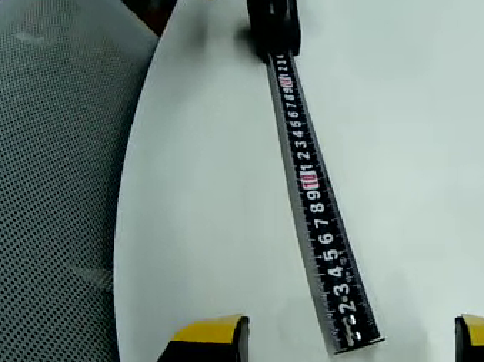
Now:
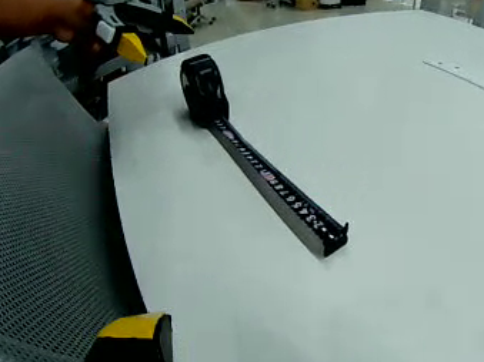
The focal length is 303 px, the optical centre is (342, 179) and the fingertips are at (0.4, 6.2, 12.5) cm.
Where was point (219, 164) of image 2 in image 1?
[262, 113]
